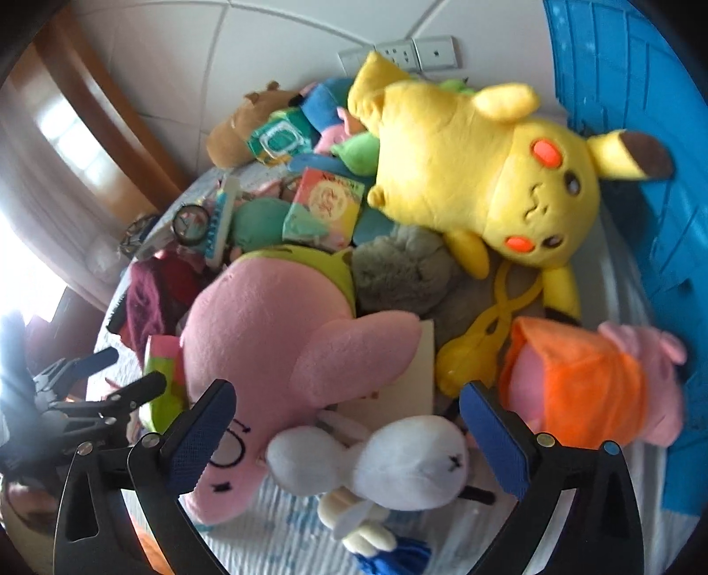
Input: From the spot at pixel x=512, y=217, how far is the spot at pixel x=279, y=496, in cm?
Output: 31.6 cm
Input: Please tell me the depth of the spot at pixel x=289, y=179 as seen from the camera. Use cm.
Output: 34.2 cm or so.
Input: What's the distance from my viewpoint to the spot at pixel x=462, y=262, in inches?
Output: I'd say 8.9 in.
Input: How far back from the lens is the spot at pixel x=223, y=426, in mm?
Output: Estimated at 92 mm.
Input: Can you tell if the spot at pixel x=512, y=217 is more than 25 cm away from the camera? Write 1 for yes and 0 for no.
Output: 0
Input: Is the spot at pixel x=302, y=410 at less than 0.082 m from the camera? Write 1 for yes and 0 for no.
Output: 0
